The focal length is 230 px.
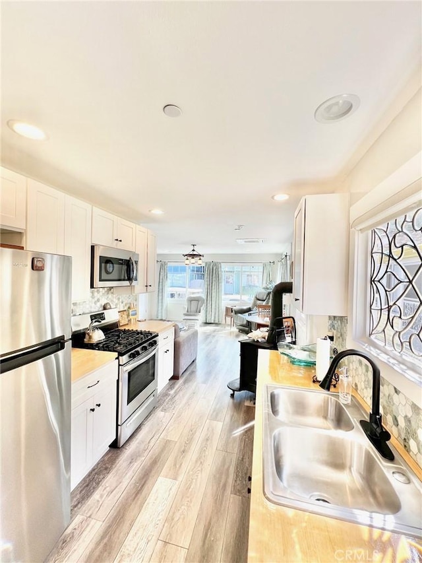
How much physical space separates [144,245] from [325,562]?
3336 millimetres

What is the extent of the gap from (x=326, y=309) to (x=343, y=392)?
0.53 m

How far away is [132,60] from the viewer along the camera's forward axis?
0.89 m

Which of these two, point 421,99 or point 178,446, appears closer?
point 421,99

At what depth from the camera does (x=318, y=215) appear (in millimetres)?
1654

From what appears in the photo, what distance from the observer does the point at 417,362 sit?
0.96 m

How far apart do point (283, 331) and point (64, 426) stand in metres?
2.37

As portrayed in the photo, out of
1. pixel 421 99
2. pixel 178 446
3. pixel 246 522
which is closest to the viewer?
pixel 421 99

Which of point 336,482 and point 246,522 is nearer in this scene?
point 336,482

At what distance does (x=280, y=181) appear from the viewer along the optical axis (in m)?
2.00

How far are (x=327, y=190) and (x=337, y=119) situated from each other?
1096mm

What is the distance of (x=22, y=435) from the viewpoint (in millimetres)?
1070

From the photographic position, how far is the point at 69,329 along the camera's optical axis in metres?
1.33

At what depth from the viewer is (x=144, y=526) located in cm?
146

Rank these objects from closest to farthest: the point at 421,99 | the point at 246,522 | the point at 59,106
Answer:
the point at 421,99 < the point at 59,106 < the point at 246,522

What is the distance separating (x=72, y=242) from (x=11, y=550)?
6.42 ft

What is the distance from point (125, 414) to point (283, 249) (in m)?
5.63

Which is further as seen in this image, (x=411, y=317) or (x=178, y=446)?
(x=178, y=446)

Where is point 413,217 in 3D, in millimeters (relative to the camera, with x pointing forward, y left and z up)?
(1010, -897, 284)

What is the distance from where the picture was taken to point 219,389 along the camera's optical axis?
3.35m

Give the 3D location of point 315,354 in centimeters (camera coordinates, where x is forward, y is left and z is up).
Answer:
(204, -94, -65)

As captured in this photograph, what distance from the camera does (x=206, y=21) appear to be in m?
0.74

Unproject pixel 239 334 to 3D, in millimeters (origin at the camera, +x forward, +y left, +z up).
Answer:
(6656, -839, -1562)
